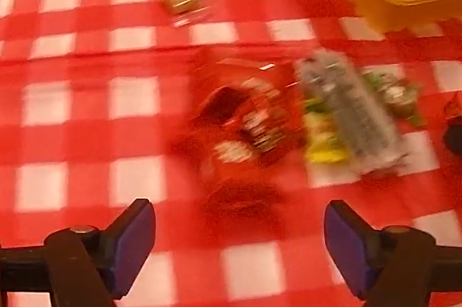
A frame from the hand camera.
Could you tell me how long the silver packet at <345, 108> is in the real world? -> 7.9cm
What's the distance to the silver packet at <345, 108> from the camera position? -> 25.4cm
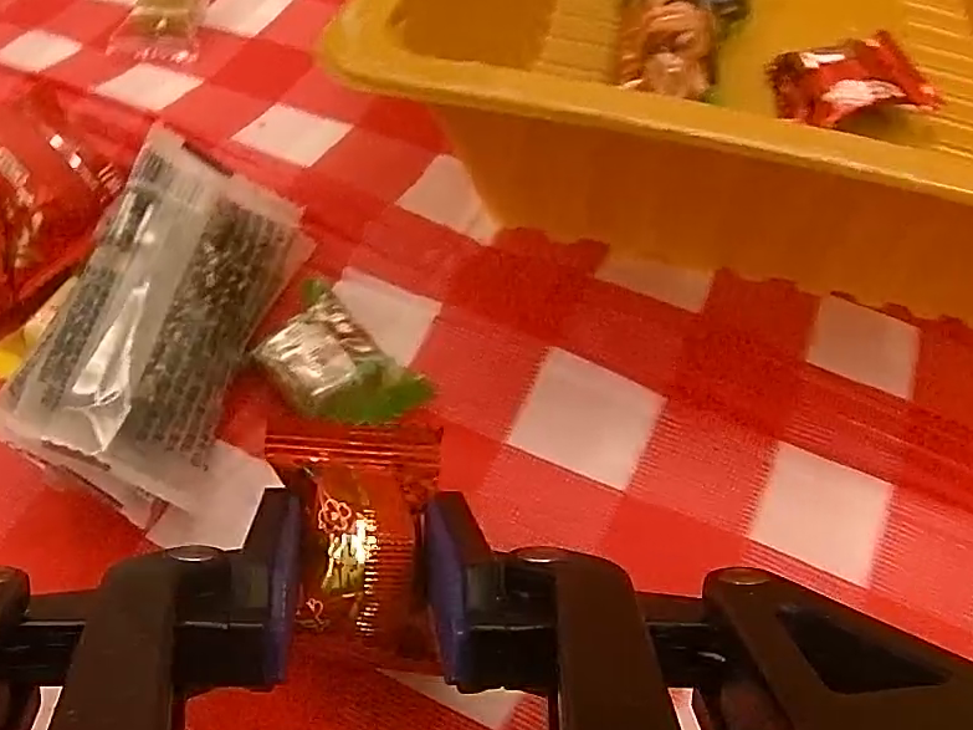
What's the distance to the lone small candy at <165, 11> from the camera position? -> 29.8cm
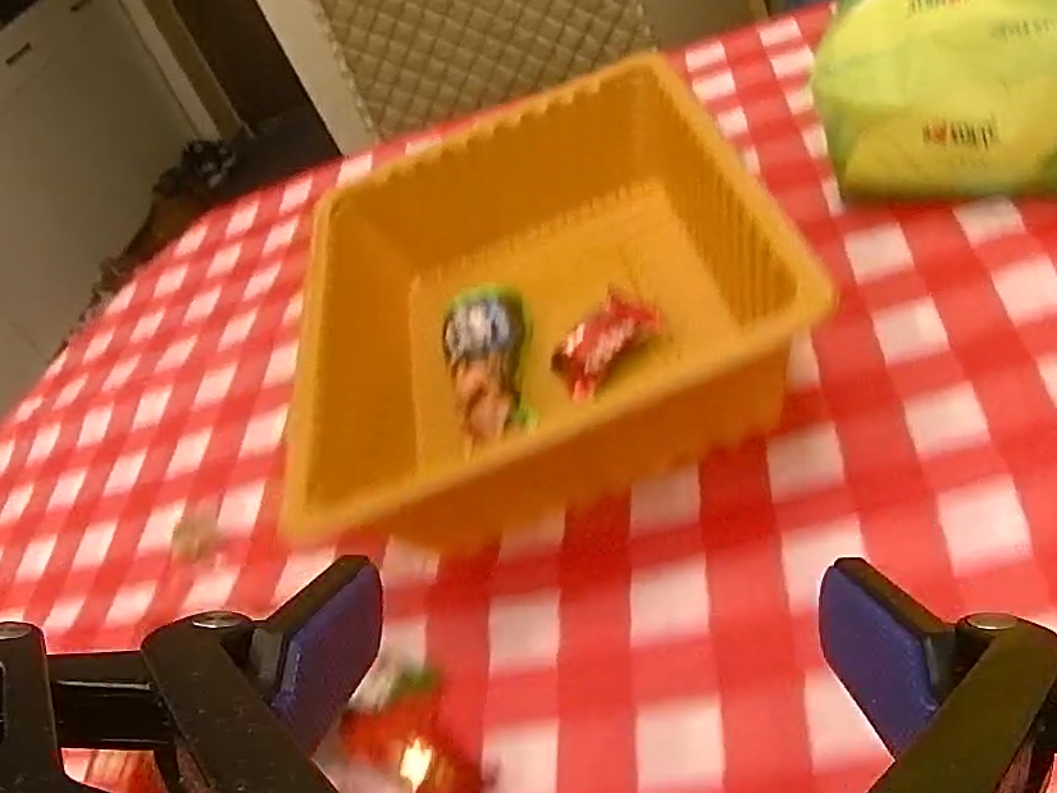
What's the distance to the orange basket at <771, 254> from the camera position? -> 36.0cm
